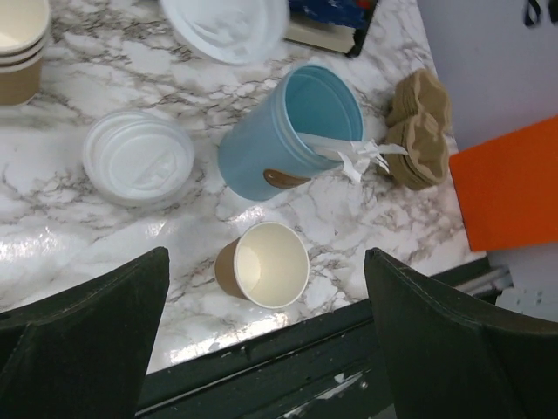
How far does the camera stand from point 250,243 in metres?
0.41

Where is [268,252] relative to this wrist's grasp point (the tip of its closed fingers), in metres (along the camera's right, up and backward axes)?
(-0.008, -0.028, -0.261)

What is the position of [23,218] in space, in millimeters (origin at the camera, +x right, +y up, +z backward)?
(-243, -5, -319)

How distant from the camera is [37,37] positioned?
0.25 m

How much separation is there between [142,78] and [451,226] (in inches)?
24.15

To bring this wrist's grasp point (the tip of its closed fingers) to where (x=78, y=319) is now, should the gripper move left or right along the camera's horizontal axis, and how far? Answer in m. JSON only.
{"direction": "left", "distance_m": 0.043}

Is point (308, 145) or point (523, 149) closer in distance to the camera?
point (308, 145)

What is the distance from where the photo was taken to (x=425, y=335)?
89 mm

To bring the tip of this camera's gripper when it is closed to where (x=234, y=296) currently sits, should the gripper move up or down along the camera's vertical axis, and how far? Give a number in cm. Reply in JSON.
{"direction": "down", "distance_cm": 7.8}

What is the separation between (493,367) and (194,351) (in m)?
0.36

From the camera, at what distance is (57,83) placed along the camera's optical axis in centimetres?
35.8

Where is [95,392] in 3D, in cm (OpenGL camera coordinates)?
(-5.0, -4.8, -9.0)

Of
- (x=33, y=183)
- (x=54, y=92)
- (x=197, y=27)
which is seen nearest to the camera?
(x=197, y=27)

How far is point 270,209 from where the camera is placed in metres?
0.47

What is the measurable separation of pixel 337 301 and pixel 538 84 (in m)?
0.59

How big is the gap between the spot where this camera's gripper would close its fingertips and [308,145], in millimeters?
212

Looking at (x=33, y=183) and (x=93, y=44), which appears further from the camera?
(x=93, y=44)

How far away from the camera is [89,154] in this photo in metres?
0.32

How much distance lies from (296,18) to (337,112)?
0.23 meters

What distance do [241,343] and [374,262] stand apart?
31.5cm

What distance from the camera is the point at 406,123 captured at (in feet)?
1.78

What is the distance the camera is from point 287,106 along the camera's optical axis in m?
0.41

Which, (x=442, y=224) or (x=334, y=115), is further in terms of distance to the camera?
(x=442, y=224)

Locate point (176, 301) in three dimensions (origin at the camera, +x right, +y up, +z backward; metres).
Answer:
(-0.116, -0.097, -0.377)

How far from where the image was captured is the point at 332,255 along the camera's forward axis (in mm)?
509

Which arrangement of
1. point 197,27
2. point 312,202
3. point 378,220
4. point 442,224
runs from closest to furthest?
1. point 197,27
2. point 312,202
3. point 378,220
4. point 442,224

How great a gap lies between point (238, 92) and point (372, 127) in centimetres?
26.8
